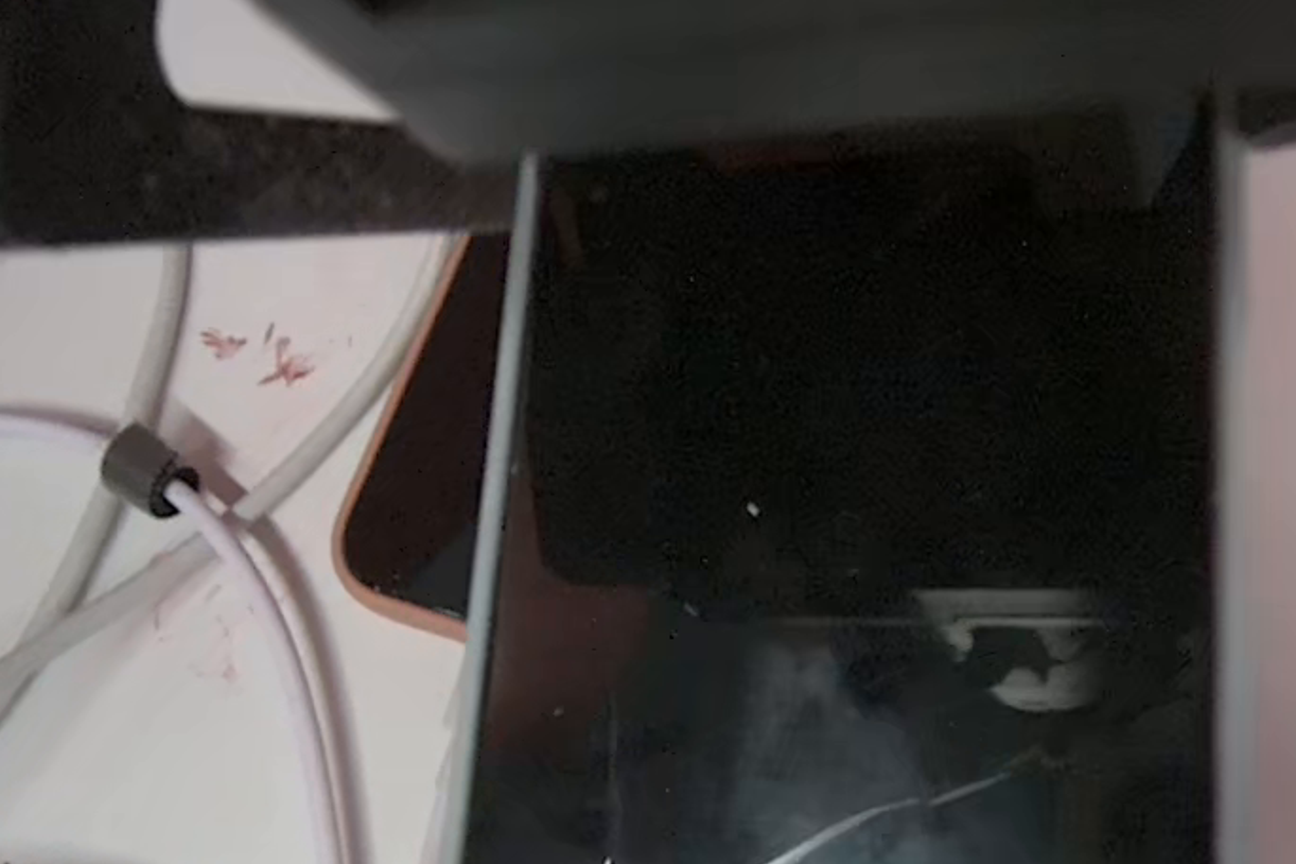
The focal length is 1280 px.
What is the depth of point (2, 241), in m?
0.09
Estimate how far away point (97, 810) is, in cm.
23.1
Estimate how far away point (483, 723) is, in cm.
12.4
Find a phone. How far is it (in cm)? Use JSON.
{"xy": [856, 645], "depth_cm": 11.5}
